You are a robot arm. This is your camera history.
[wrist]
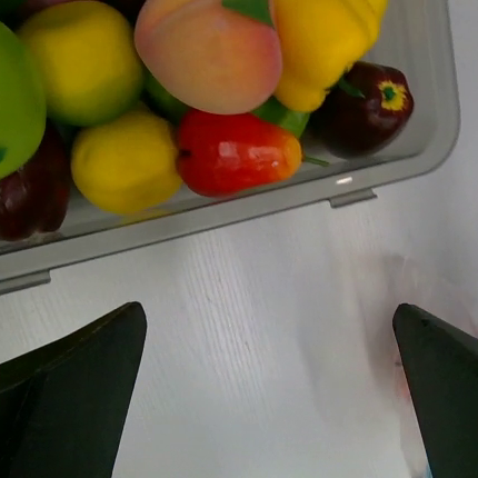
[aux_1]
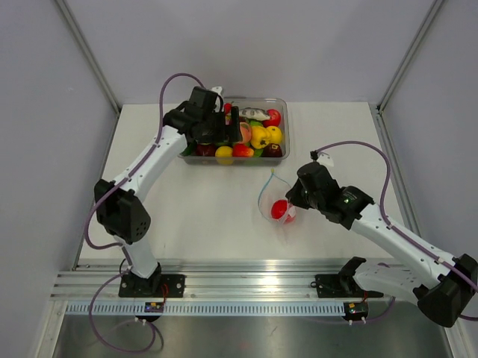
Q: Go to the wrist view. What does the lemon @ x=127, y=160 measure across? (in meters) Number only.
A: 0.067
